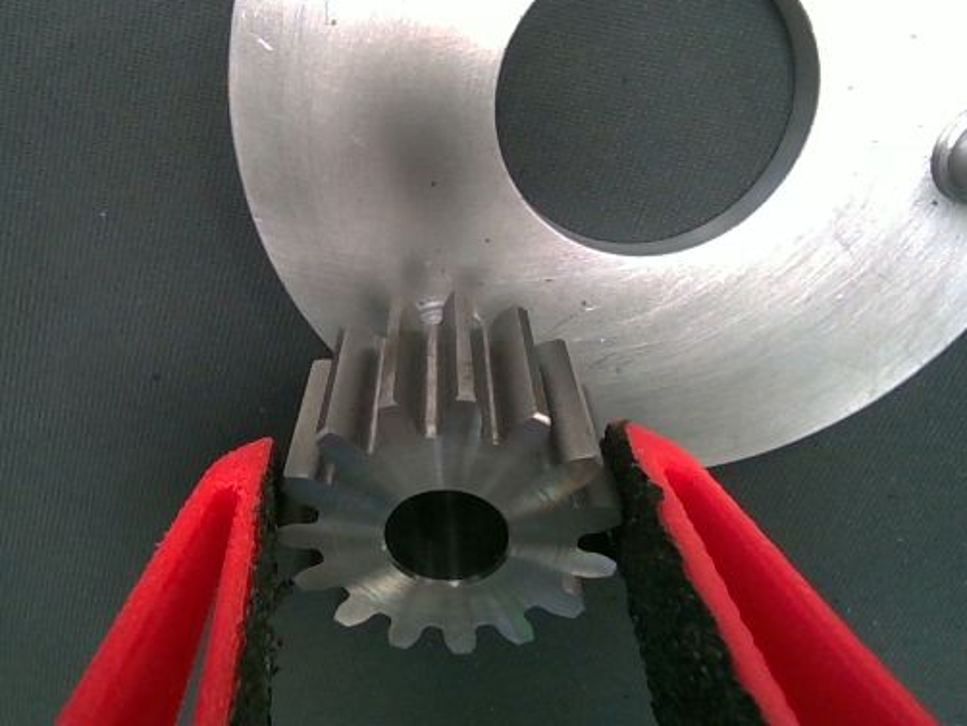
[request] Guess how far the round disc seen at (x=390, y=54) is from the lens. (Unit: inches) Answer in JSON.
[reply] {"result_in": 4.6}
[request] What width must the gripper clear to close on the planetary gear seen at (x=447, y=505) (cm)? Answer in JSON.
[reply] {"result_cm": 3.8}
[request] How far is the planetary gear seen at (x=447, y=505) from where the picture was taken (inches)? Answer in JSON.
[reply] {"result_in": 3.7}
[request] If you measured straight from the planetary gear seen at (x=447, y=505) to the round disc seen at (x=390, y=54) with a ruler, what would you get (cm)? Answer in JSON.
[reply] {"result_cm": 6.8}
